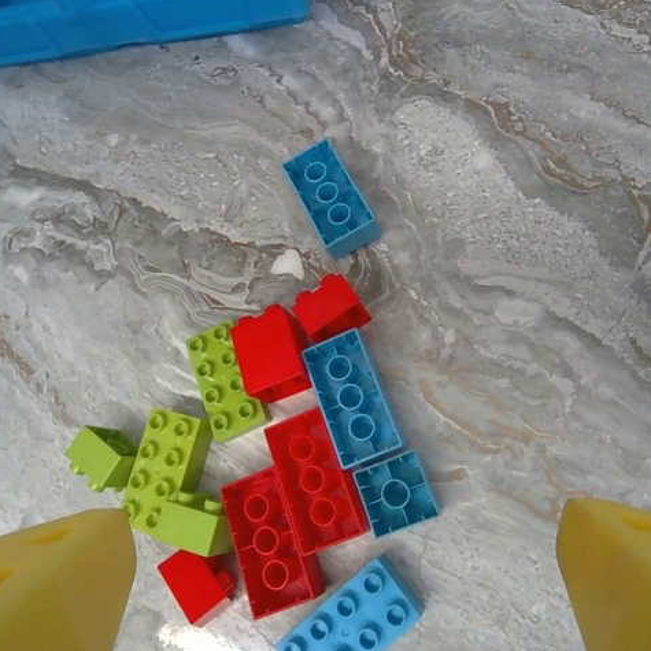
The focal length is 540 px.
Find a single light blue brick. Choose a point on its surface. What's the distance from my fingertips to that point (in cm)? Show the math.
Where the fingertips would meet: at (345, 529), depth: about 9.3 cm
Single light blue brick: at (330, 199), depth: about 31.0 cm
Forward = object depth - fingertip depth = 31.0 - 9.3 = 21.7 cm
Right of the fingertips: about -0.6 cm
Down from the fingertips: about -10.9 cm
Distance = sqrt(forward^2 + right^2 + down^2) = sqrt(21.7^2 + (-0.6)^2 + (-10.9)^2) = 24.3 cm
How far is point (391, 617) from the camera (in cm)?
23.6
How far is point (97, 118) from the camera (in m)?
0.40
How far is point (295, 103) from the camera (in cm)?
35.2
